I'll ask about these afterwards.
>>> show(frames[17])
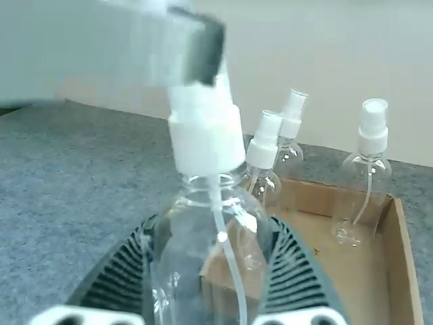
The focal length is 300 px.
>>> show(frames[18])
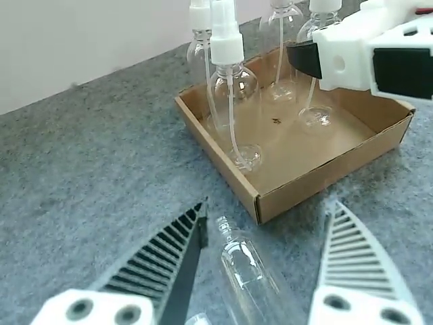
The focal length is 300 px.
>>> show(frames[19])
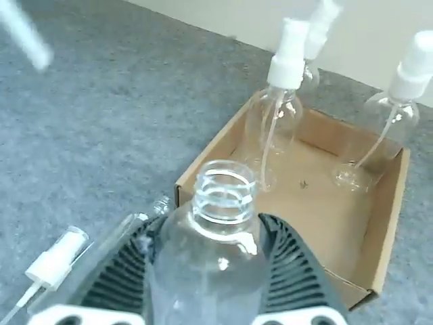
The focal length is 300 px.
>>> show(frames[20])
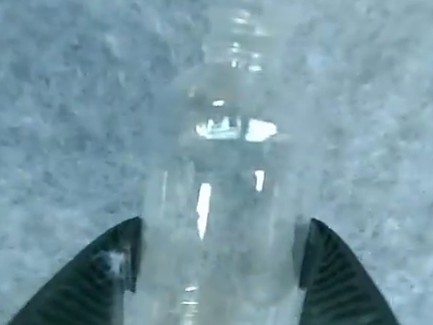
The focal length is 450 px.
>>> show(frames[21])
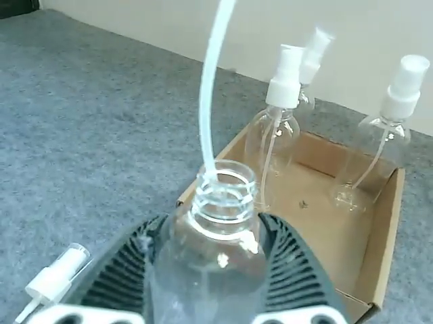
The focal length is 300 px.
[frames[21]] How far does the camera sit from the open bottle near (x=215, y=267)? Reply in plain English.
The open bottle near (x=215, y=267) appears at a camera distance of 9.8 cm.

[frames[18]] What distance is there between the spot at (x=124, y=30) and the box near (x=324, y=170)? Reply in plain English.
Going straight from the spot at (x=124, y=30) to the box near (x=324, y=170) covers 32.7 cm.

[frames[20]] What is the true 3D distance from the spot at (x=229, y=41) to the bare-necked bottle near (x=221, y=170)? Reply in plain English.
The distance of the spot at (x=229, y=41) from the bare-necked bottle near (x=221, y=170) is about 3.4 cm.

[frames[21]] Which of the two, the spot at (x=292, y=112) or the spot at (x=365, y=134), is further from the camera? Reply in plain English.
Comparing how far the spot at (x=292, y=112) and the spot at (x=365, y=134) are from the camera, the farther is the spot at (x=365, y=134).

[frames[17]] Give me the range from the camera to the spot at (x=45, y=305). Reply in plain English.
Along the camera's viewing axis, the spot at (x=45, y=305) is 25.9 cm out.

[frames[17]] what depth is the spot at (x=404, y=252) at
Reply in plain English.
The estimated depth of the spot at (x=404, y=252) from the camera is 24.6 cm.

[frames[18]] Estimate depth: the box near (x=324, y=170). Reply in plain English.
The range from the camera to the box near (x=324, y=170) is 23.7 cm.

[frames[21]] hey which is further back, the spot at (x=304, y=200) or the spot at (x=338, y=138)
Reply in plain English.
Comparing how far the spot at (x=304, y=200) and the spot at (x=338, y=138) are from the camera, the farther is the spot at (x=338, y=138).

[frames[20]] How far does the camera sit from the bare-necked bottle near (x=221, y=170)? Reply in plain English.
Looking through the camera, the bare-necked bottle near (x=221, y=170) is about 12.2 cm away.

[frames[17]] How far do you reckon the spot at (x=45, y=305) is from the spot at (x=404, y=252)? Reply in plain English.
The 3D distance between the spot at (x=45, y=305) and the spot at (x=404, y=252) comes to 30.1 cm.

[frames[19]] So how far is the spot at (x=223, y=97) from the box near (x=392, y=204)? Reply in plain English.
distance from the spot at (x=223, y=97) to the box near (x=392, y=204) is roughly 21.7 cm

